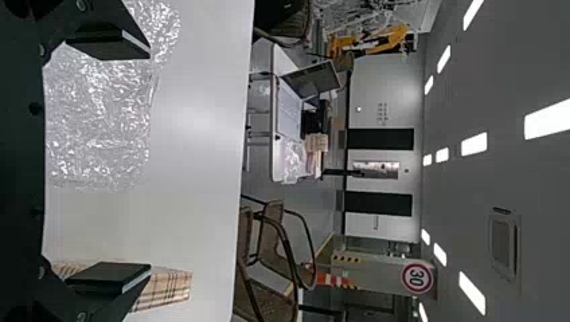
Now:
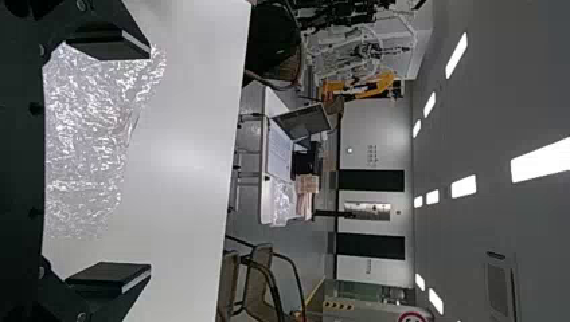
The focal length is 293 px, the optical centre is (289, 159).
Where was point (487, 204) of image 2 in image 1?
[497, 162]
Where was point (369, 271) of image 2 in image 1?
[376, 227]
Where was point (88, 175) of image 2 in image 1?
[119, 133]
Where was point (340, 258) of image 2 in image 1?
[348, 215]
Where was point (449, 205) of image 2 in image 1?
[458, 163]
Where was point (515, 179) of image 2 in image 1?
[528, 135]
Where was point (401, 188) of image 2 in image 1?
[410, 146]
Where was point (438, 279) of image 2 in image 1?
[443, 235]
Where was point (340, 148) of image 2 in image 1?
[349, 106]
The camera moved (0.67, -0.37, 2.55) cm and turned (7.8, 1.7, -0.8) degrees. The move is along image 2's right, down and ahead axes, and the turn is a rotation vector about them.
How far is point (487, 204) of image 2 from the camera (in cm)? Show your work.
Same point in image 1: (497, 162)
Lens distortion: small
Corrected for the turn = (497, 162) rotated by (-7.8, -1.7, 0.8) degrees = (486, 205)
Shift in x = 486 - 487 = -1 px, too small to triangulate
Depth by eye ~ 399.3 cm
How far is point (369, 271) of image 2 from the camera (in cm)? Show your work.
Same point in image 1: (376, 227)
Lens distortion: small
Corrected for the turn = (376, 227) rotated by (-7.8, -1.7, 0.8) degrees = (369, 271)
Shift in x = 369 - 369 = 0 px, too small to triangulate
Depth by eye ~ 874.2 cm
